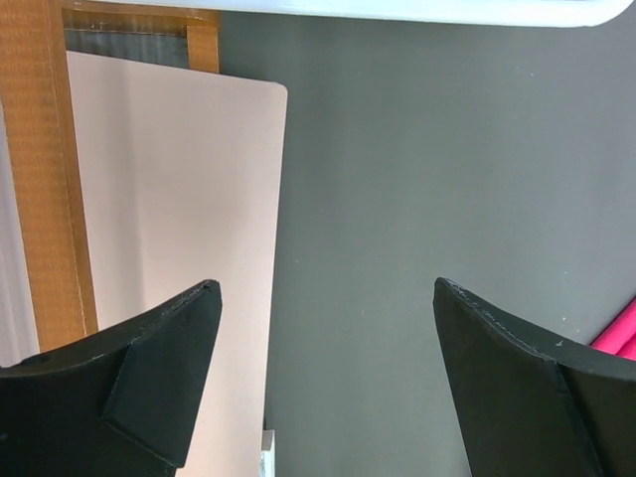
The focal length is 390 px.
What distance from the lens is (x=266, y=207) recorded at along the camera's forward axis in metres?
0.28

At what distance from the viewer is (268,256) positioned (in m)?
0.28

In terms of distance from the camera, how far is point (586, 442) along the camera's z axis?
0.06 metres

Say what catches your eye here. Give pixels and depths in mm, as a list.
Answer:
- beige board (169, 249): 261 mm

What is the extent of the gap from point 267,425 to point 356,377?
8.8cm

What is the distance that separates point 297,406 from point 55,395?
0.997 feet

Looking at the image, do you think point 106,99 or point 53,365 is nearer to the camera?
point 53,365

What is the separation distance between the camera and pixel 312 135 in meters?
0.30

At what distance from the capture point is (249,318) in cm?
28.3

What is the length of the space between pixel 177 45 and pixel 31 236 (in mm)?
186

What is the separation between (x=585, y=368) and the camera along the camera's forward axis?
0.07m

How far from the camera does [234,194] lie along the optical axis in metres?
0.27

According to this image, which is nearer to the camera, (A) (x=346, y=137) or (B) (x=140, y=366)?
(B) (x=140, y=366)

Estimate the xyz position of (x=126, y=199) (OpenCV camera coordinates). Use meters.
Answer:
(-0.127, -0.026, 0.250)

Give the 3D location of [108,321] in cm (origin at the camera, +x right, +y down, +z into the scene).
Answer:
(-14.3, 5.5, 25.7)

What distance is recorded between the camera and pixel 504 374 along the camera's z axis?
0.09 m

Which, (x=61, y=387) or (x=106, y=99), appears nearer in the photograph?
(x=61, y=387)

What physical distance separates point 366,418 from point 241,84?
297mm
